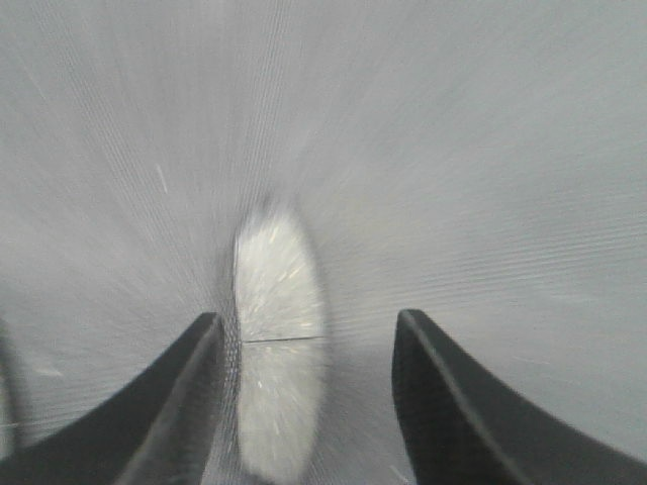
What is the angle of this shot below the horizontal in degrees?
82
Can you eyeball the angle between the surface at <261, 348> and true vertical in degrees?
82
